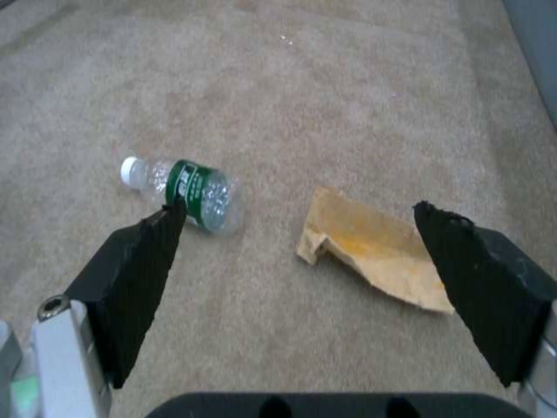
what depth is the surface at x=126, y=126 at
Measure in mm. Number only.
482
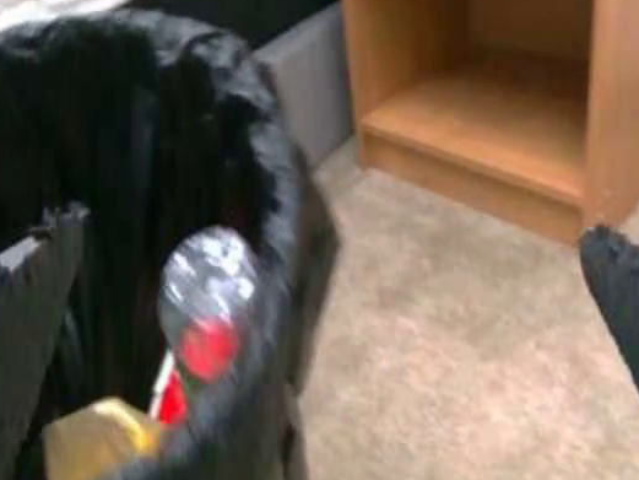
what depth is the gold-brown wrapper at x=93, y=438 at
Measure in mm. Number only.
390
